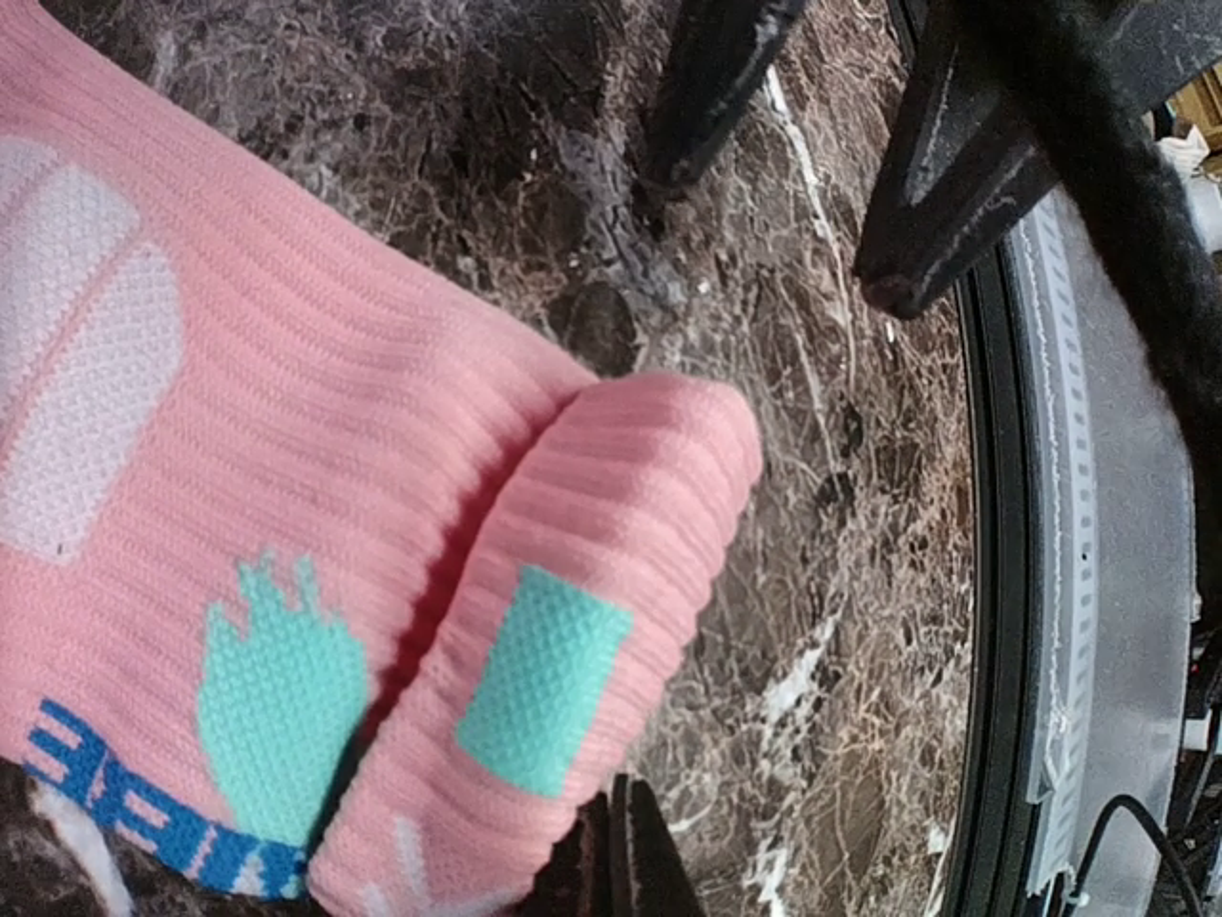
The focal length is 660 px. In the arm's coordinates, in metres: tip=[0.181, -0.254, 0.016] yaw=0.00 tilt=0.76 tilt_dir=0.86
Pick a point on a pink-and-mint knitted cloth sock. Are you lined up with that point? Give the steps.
Pink-and-mint knitted cloth sock: pixel (319, 505)
Going straight down, the gripper lands at: (590, 797)
Gap right in the image ~ -0.043 m
Gap up in the image ~ 0.046 m
Image right, in the arm's axes = (cos(yaw), sin(yaw)) = (cos(0.00), sin(0.00)) = (1.000, 0.000)
Image up, in the arm's axes = (-sin(yaw), cos(yaw)) = (0.000, 1.000)
Move = gap right * image right + gap up * image up = -0.043 * (1.000, 0.000) + 0.046 * (0.000, 1.000) = (-0.043, 0.046) m
New position = tip + move = (0.181, -0.254) + (-0.043, 0.046) = (0.138, -0.208) m
Length of the move = sqrt((-0.043)**2 + 0.046**2) = 0.063 m
Lined up (within 0.02 m)? 0.063 >= 0.02, so no
